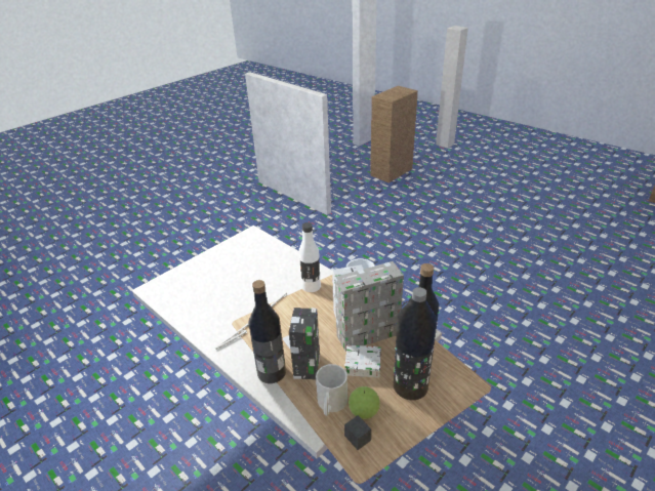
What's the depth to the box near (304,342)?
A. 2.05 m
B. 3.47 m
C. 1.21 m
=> C. 1.21 m
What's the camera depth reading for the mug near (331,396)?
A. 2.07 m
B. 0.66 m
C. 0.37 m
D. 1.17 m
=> D. 1.17 m
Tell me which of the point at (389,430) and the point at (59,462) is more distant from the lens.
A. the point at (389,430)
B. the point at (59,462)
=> B. the point at (59,462)
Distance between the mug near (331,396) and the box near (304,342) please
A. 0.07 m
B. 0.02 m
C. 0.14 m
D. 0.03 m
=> C. 0.14 m
